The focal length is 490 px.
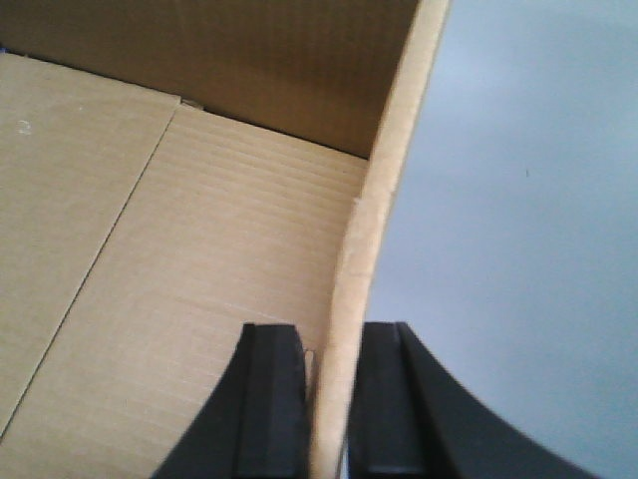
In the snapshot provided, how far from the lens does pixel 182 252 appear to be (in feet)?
0.973

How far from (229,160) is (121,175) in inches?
2.72

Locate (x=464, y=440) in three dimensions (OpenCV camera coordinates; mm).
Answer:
(20, 30, 67)

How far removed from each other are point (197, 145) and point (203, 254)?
7.8 cm

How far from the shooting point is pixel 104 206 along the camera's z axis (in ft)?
1.010

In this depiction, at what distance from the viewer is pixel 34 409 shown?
26.1 centimetres

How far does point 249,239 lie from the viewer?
301 millimetres

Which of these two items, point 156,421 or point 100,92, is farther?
point 100,92

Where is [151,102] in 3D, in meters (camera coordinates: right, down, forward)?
(-0.113, -0.081, 0.336)

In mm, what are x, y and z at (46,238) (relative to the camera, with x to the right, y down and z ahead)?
(-163, 10, 298)

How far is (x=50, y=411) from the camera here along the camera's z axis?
26.1 cm

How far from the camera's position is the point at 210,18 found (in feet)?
0.816

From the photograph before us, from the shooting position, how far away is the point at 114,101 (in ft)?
1.102

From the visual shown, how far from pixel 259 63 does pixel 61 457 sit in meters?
0.230

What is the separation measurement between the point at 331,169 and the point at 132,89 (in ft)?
0.483

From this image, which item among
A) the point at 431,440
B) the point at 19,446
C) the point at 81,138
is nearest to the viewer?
the point at 431,440

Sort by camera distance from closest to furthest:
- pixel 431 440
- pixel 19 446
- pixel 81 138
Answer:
pixel 431 440, pixel 19 446, pixel 81 138

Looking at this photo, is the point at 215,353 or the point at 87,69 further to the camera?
the point at 87,69

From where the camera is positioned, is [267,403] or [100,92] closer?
[267,403]

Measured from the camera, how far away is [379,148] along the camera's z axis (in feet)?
0.351

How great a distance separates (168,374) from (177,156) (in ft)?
0.452

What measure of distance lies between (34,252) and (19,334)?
0.048 metres

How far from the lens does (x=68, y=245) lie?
0.297 m
